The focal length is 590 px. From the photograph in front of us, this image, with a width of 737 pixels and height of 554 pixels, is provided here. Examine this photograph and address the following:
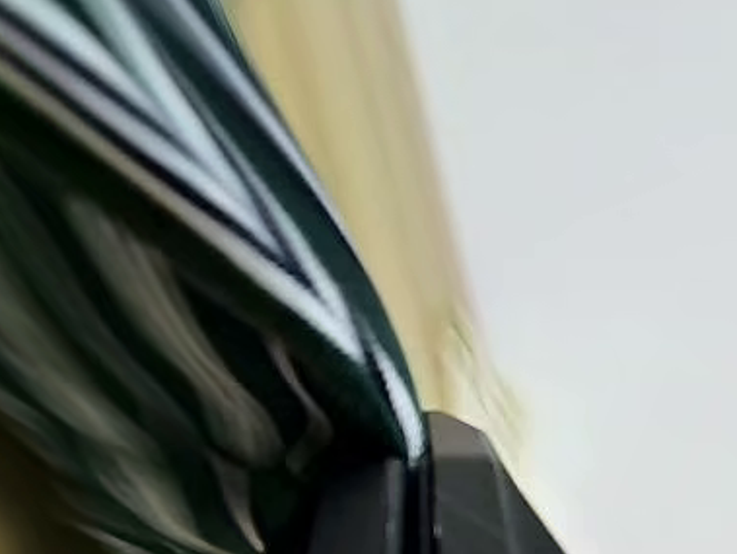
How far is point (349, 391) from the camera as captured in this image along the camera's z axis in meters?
0.077

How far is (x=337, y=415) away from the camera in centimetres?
8.0

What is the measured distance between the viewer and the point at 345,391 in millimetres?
77

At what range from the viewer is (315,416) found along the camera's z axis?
0.082 meters
